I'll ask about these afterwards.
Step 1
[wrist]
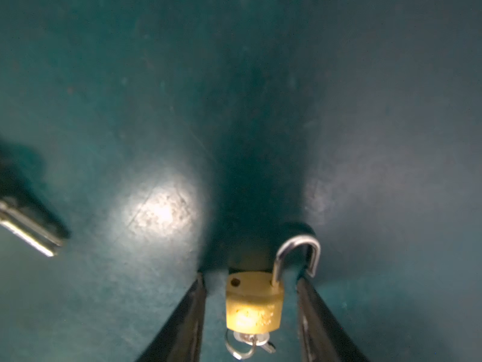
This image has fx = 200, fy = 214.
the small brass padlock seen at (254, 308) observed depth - 3.3 inches
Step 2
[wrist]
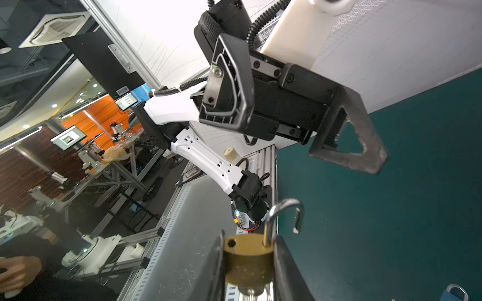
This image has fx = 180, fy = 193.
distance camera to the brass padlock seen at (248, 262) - 3.0 inches
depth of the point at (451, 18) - 18.1 inches
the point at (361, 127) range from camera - 5.0 inches
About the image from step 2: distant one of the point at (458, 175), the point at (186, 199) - the point at (186, 199)
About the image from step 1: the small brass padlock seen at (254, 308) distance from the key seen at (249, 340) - 1.3 inches
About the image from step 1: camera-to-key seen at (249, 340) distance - 4.1 inches
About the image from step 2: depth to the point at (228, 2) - 7.3 inches
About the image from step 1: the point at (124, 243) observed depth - 3.5 inches
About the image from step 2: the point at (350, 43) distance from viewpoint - 21.1 inches
